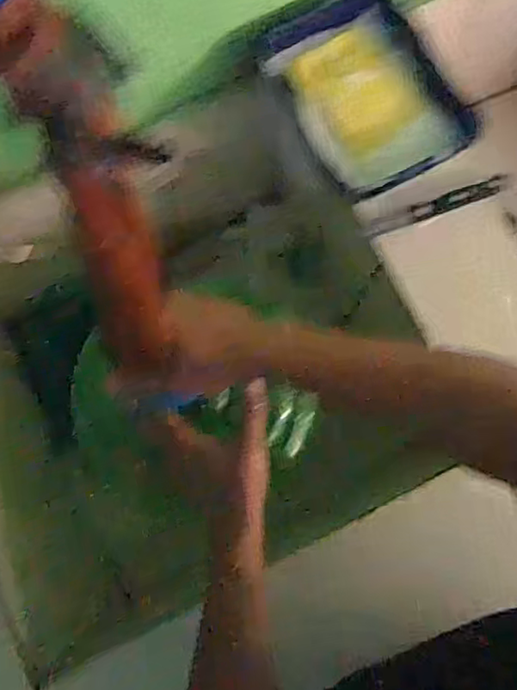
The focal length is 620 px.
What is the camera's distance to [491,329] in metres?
0.640

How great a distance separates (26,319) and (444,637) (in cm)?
55.4

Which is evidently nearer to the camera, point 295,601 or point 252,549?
point 252,549

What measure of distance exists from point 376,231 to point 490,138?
1.769 feet

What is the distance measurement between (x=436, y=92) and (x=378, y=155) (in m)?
0.086

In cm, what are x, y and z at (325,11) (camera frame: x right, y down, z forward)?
(6.9, -34.2, 62.7)

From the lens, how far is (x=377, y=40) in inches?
24.12

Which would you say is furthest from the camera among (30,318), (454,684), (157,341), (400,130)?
(30,318)

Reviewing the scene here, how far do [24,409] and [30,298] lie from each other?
134 mm

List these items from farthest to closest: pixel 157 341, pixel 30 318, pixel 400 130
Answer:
pixel 30 318
pixel 157 341
pixel 400 130

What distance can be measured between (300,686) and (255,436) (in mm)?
315

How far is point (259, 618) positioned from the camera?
0.503 meters

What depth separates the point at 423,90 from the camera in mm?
605

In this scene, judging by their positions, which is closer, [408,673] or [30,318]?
[408,673]

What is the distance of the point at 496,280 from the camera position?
2.103ft

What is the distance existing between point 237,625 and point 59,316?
1.431 ft

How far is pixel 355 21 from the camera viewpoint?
61.6 centimetres

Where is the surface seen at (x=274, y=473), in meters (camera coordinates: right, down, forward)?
(0.017, 0.129, 0.626)

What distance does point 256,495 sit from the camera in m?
0.526

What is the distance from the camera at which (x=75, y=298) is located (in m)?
0.780

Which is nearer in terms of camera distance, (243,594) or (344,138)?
(243,594)

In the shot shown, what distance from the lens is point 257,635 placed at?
502 millimetres

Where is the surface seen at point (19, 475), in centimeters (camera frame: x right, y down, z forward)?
(-25.8, 14.0, 67.6)
